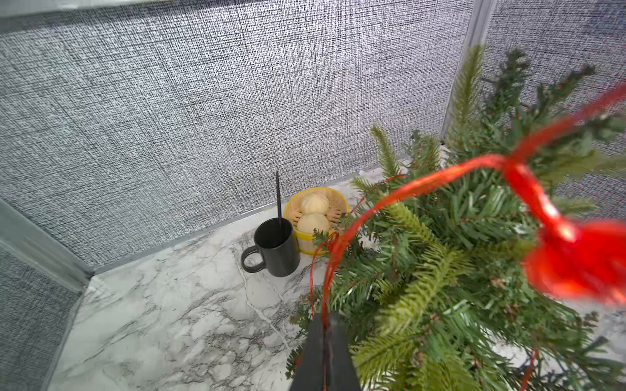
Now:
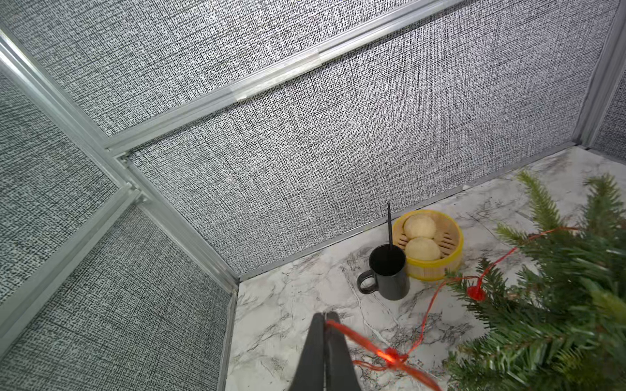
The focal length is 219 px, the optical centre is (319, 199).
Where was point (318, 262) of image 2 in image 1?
[205, 245]
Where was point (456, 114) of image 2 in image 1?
[352, 99]
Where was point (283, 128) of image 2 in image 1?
[150, 72]
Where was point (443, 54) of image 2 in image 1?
[337, 32]
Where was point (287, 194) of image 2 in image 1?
[164, 162]
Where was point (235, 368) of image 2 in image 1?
[60, 387]
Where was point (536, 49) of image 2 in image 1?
[413, 53]
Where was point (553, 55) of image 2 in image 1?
[425, 62]
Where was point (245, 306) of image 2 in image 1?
[94, 305]
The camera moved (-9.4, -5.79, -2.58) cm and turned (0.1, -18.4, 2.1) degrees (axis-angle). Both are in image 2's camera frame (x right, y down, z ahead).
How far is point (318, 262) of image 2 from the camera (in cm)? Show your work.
Match in image 1: (205, 245)
Lens distortion: small
Corrected for the turn = (205, 245) rotated by (-0.1, 18.4, -2.1) degrees = (285, 243)
Shift in x = 285 - 318 = -33 px
Pixels from centre = 285 - 319 = -34 px
Depth = (focal length * move right - pixels from centre * move ahead) / shift = (219 * (-9.4) - (-34) * (-2.58)) / (-33) = (-2058.6 - 87.72) / (-33) = -2146.32 / (-33) = 65.0 cm
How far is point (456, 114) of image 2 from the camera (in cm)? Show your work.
Match in image 1: (352, 99)
Lens distortion: small, but non-square pixels can throw off triangulation
Depth by eye ~ 58.3 cm
